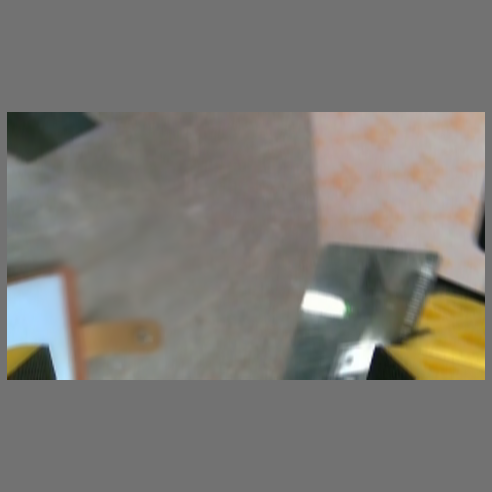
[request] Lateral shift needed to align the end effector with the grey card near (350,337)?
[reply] Right by 3.7 centimeters
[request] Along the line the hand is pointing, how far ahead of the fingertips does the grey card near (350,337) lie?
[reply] 1.4 centimeters
